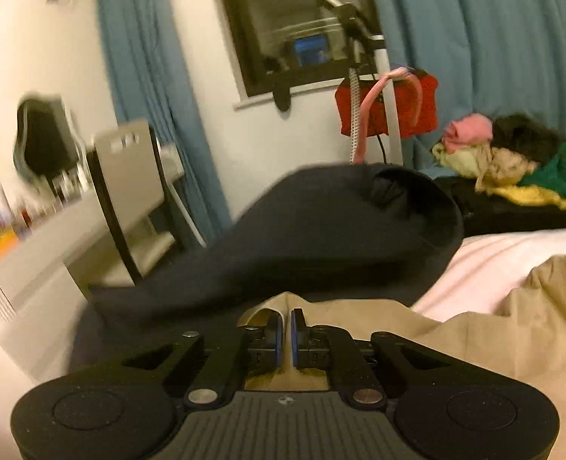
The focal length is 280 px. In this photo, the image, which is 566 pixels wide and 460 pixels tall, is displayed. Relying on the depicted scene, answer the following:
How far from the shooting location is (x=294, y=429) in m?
0.05

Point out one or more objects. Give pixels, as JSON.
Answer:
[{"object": "dark garment", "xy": [322, 233]}, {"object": "tan T-shirt", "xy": [472, 324]}]

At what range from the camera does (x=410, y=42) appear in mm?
929

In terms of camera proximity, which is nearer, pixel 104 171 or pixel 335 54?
pixel 104 171

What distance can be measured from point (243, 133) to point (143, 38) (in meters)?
0.97

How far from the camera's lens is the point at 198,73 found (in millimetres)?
1493

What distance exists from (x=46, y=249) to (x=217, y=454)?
992mm

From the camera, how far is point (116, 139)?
2.645 feet

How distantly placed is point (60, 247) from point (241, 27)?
1446mm

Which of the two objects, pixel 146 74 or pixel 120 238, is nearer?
pixel 120 238

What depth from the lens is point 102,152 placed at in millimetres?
717

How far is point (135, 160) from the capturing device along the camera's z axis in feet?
3.01

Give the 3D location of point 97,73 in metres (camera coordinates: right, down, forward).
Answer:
(-1.164, -1.015, 1.293)

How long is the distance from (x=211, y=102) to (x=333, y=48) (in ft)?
2.56

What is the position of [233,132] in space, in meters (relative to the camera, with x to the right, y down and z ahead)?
(-0.291, -0.584, 1.598)

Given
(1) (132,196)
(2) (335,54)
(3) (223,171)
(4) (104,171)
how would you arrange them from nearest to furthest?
(4) (104,171)
(1) (132,196)
(2) (335,54)
(3) (223,171)

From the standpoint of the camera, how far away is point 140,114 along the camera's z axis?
1.54 m

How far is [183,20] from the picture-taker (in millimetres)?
1334
